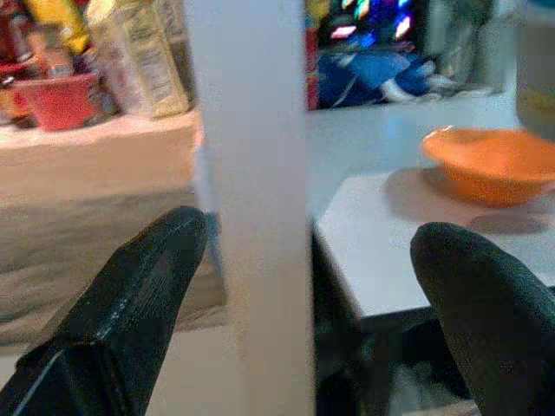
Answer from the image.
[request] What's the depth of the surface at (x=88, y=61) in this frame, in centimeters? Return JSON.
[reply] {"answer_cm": 59.6}
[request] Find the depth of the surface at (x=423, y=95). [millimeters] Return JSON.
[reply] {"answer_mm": 1015}
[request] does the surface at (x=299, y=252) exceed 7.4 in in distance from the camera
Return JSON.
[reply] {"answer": true}
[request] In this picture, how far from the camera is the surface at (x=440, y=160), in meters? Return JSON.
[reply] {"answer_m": 0.417}
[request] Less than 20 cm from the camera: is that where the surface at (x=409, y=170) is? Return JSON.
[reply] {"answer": false}
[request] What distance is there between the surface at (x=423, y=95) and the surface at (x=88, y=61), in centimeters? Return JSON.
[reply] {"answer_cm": 85.5}
